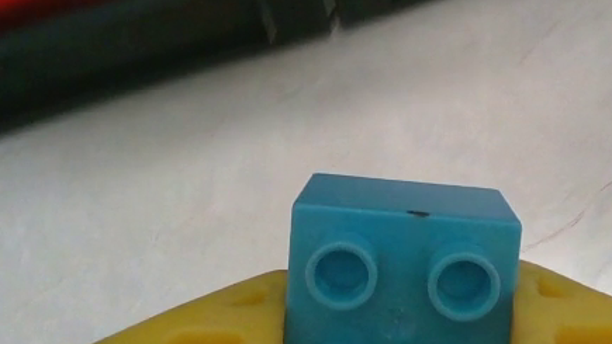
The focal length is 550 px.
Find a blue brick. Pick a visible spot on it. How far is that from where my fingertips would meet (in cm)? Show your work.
Where the fingertips would meet: pixel (393, 300), depth ≈ 9.3 cm
Blue brick: pixel (404, 268), depth ≈ 7.5 cm
Ahead = object depth − fingertip depth = 7.5 − 9.3 = -1.8 cm
Right of the fingertips ≈ 0.1 cm
Down from the fingertips ≈ -1.1 cm
Distance = √(ahead² + right² + down²) = √((-1.8)² + 0.1² + (-1.1)²) = 2.1 cm
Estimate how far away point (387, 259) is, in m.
0.075
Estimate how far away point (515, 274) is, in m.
0.076
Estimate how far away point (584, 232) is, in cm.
18.3
